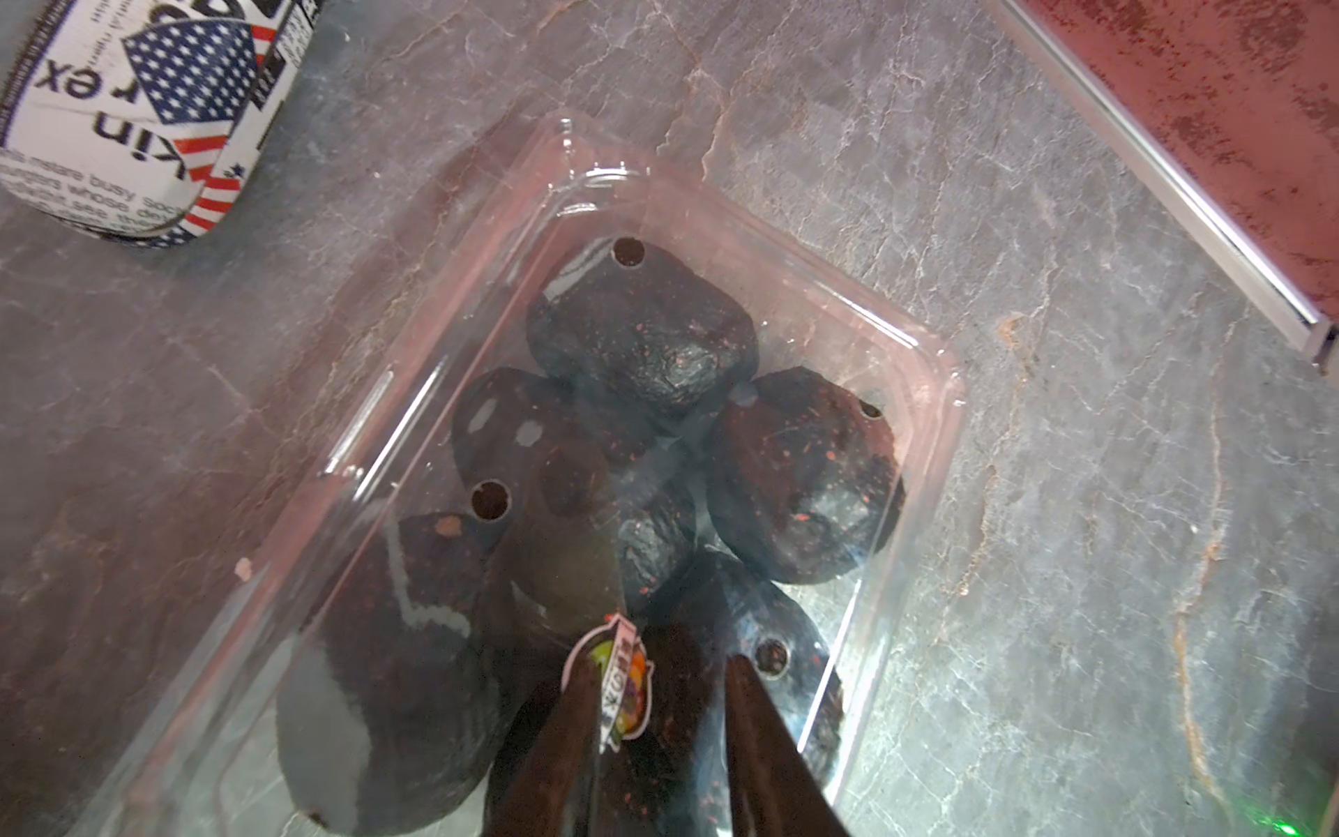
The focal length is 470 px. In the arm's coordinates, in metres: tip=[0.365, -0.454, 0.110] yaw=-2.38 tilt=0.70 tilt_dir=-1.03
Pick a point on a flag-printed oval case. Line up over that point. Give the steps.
Flag-printed oval case: pixel (146, 88)
Spot straight below the gripper: (658, 668)
Error right in the picture ≈ -0.158 m
Error up in the picture ≈ 0.158 m
Picture right, in the arm's axes = (cos(yaw), sin(yaw)) = (cos(-2.38), sin(-2.38)) = (-0.724, -0.690)
Picture up, in the arm's axes = (-sin(yaw), cos(yaw)) = (0.690, -0.724)
Move = error right × picture right + error up × picture up = -0.158 × (-0.724, -0.690) + 0.158 × (0.690, -0.724) = (0.223, -0.005) m
Goal = tip + move = (0.365, -0.454) + (0.223, -0.005) = (0.588, -0.459) m
Length of the move = √(0.223² + (-0.005)²) = 0.223 m
Lined up before the move (within 0.02 m)? 0.223 ≥ 0.02, so no
